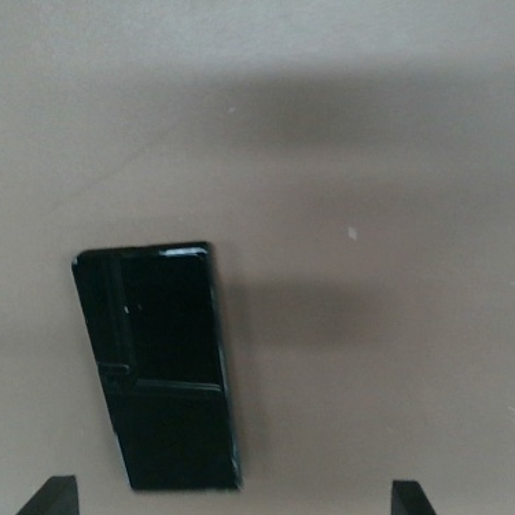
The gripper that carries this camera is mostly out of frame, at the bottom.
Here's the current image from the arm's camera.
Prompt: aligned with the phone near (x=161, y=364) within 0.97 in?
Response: no

